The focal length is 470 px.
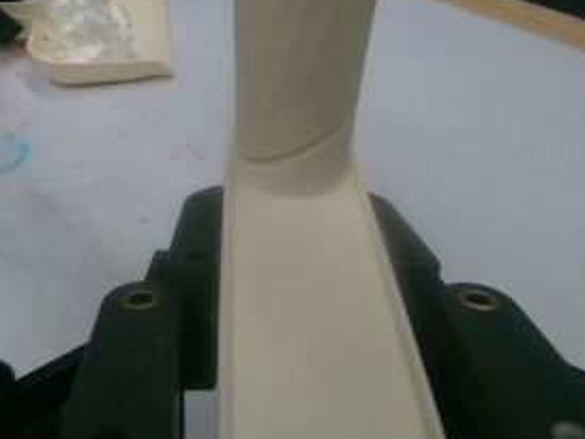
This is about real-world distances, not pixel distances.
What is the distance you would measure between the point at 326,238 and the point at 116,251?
0.564 ft

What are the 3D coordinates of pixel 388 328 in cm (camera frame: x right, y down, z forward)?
(1.4, 1.7, 7.3)

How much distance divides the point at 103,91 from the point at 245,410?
1.037 ft

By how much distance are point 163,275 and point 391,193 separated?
0.655 feet

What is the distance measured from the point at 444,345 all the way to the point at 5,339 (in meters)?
0.197

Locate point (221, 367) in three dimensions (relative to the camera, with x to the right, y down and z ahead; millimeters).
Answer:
(-10, 21, 67)

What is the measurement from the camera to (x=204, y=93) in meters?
0.325

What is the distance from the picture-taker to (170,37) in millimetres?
378

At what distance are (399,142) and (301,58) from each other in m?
0.225

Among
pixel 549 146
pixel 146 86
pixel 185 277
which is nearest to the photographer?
pixel 185 277

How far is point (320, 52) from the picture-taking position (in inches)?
3.13

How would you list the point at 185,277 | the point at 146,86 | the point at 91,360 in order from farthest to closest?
the point at 146,86
the point at 185,277
the point at 91,360

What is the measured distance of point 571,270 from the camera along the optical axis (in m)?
0.234

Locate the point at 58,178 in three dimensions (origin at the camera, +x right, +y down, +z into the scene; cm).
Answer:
(-13.8, -2.4, 26.3)

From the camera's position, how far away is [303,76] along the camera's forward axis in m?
0.082

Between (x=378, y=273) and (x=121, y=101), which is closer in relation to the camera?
(x=378, y=273)

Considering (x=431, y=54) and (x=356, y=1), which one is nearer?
(x=356, y=1)

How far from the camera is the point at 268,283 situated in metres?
0.078

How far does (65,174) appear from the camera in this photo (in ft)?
0.869

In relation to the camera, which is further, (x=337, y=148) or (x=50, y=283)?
(x=50, y=283)

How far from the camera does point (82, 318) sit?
0.668 ft

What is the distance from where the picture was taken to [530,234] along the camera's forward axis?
0.248 metres
